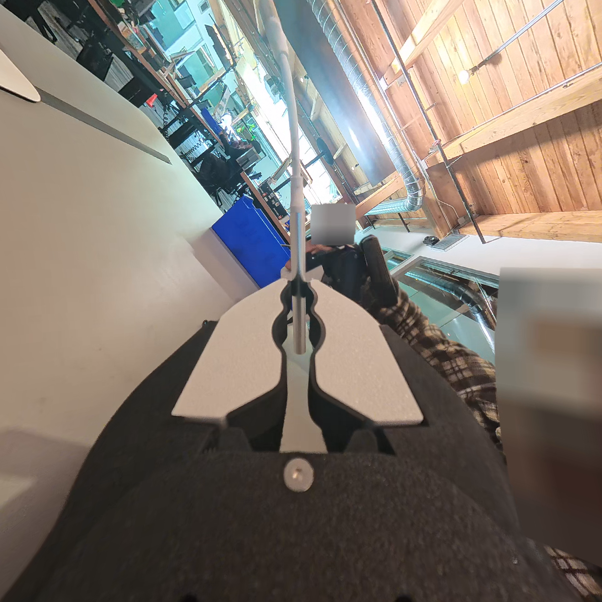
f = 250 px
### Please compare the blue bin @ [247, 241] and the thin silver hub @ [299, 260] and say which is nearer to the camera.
thin silver hub

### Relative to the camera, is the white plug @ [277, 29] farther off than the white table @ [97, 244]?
no

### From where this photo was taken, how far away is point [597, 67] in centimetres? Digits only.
183.7

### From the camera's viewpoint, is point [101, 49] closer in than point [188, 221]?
no

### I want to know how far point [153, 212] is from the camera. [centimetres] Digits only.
35.2

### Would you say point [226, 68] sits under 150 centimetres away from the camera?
no

